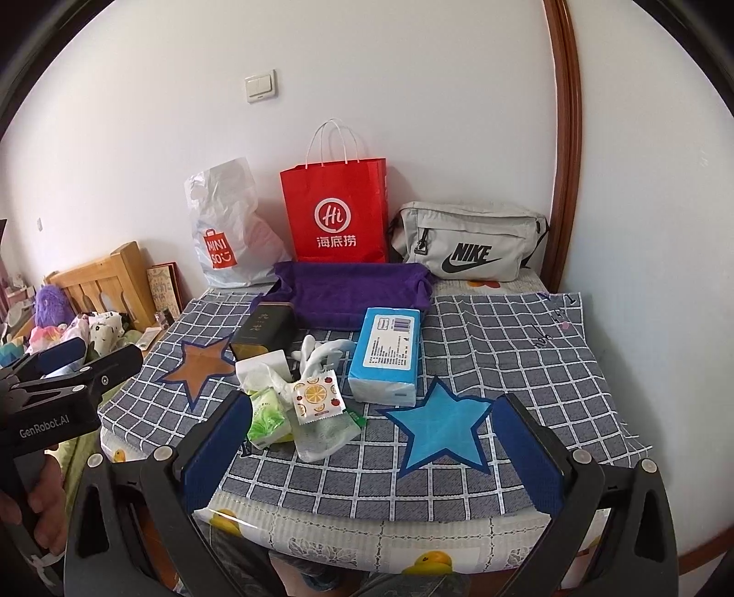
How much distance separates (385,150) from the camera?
0.627 m

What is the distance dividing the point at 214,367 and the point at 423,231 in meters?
0.525

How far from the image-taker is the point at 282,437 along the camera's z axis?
318mm

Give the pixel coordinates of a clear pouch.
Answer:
(323, 434)

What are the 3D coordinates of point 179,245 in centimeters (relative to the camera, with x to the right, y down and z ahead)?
(-68.9, -23.8, 81.3)

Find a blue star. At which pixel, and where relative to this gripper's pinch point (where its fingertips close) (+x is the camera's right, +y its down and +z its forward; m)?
(442, 425), offset (0.091, 0.112, 0.216)

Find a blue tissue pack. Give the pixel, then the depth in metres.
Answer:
(387, 356), 0.387 metres

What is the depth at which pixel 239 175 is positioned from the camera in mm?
518

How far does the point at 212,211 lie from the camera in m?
0.537

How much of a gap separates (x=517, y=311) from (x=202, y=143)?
0.948 metres

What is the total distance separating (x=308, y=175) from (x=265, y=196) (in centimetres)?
21.5

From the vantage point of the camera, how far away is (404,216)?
624 mm

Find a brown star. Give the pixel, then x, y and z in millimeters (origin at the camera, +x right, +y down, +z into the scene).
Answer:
(197, 365), at (-335, 101, 459)

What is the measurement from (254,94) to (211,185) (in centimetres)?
29.9

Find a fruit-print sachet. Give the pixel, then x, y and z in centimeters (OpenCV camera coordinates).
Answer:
[316,397], at (-7.3, 11.0, 35.0)

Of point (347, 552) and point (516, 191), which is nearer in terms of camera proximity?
point (347, 552)

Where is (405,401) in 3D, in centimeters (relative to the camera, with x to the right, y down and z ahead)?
(4.5, 12.2, 37.4)

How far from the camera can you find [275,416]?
1.001 ft

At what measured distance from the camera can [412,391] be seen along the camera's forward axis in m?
0.360

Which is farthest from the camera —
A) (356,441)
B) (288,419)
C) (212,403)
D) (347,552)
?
(212,403)

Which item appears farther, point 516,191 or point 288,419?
point 516,191

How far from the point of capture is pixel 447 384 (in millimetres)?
409

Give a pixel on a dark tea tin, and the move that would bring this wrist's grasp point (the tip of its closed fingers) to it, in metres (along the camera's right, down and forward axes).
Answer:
(264, 333), offset (-0.177, -0.003, 0.304)
